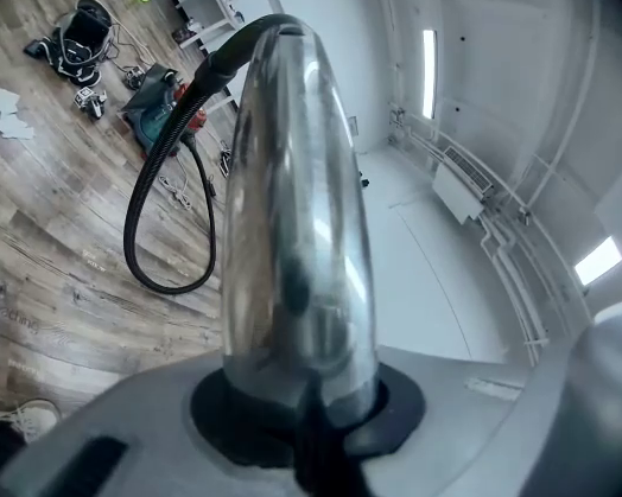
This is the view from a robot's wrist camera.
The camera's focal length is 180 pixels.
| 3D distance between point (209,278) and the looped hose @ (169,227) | 0.45 m. |
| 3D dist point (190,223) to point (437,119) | 3.61 m. |
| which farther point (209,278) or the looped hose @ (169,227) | Point (209,278). |
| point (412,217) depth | 2.68 m. |
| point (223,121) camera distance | 2.06 m. |
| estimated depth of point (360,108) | 2.94 m. |
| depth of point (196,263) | 1.04 m. |
